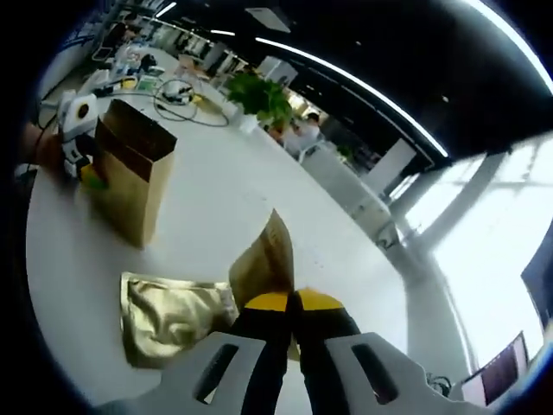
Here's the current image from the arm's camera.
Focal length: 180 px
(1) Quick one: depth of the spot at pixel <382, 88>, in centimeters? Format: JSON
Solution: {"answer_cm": 299}
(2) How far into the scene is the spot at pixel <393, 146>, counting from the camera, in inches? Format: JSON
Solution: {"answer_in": 180}
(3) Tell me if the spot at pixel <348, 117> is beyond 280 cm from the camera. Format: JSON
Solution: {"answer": true}
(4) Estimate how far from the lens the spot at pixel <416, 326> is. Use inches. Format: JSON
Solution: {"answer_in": 22}
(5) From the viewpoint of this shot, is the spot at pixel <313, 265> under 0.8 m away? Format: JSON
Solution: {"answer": true}
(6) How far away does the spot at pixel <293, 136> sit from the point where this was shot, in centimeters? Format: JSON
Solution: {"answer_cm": 263}
